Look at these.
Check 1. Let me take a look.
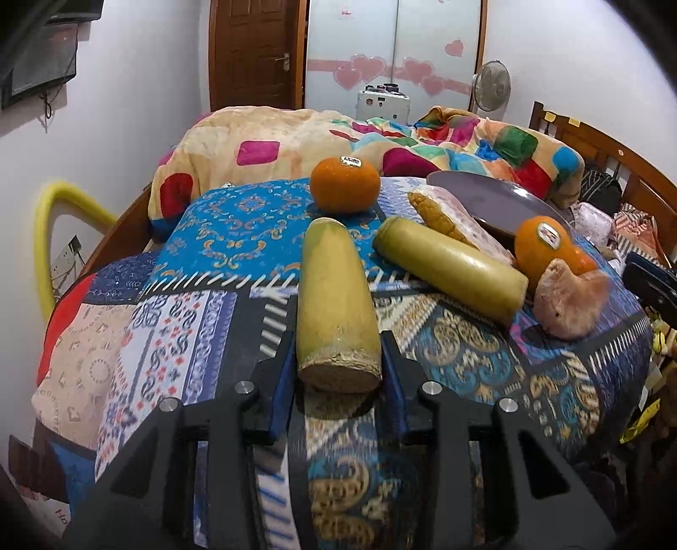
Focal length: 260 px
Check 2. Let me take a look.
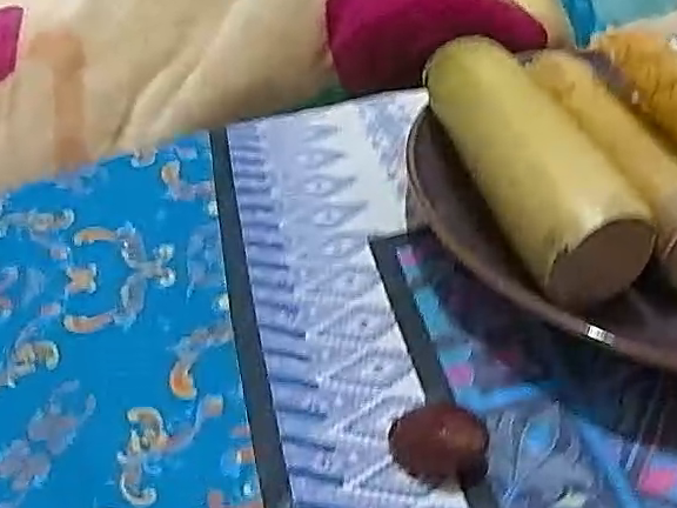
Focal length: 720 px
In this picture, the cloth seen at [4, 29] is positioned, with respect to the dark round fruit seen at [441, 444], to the left.
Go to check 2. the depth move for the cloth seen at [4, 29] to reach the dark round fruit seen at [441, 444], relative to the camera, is closer
